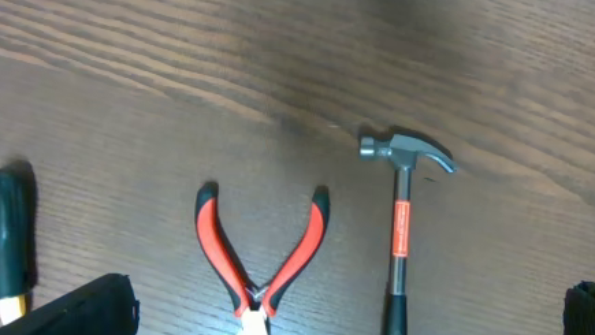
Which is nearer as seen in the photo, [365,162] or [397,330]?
[397,330]

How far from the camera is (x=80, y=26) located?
31.9 centimetres

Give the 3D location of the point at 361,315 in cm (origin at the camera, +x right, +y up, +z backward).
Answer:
(4.2, -9.5, -28.7)

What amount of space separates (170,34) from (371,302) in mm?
227

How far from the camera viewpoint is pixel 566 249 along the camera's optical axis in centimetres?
28.8

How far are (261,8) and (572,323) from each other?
0.284m

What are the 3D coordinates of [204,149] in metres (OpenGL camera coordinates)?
(-0.060, 0.012, -0.305)

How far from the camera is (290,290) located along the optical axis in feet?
0.955

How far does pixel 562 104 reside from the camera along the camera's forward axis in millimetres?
300

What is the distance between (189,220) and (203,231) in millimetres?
19

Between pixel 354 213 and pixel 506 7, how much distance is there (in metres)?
0.192

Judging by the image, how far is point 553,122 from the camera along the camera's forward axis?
29.9cm

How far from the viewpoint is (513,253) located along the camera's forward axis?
28.8 centimetres

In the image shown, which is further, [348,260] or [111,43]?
[111,43]

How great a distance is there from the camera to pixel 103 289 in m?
0.091

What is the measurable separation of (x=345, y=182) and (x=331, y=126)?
0.130 feet

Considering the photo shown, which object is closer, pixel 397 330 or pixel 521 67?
pixel 397 330

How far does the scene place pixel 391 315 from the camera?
279 mm

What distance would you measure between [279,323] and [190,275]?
0.064 m

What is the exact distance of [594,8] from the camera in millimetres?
309

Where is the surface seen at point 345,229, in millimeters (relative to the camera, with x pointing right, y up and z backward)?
(32, -40, -295)
